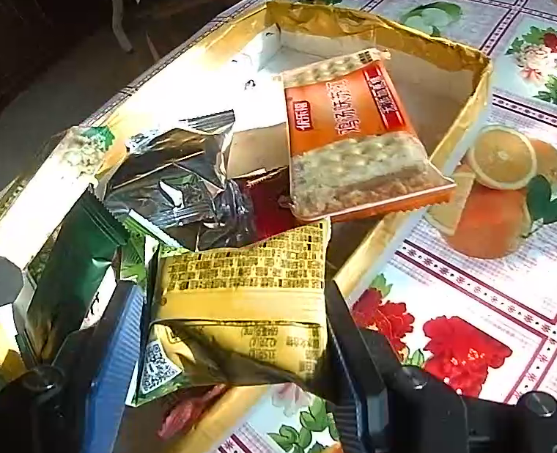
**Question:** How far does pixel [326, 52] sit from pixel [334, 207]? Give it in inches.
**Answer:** 7.1 inches

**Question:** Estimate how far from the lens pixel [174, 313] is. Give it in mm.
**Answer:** 106 millimeters

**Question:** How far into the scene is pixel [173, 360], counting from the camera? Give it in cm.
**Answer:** 10.6 centimeters

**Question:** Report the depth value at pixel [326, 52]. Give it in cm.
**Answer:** 31.0 centimeters

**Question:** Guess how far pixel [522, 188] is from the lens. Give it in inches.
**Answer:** 8.3 inches

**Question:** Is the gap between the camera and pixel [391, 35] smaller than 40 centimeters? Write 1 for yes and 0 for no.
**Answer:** 1

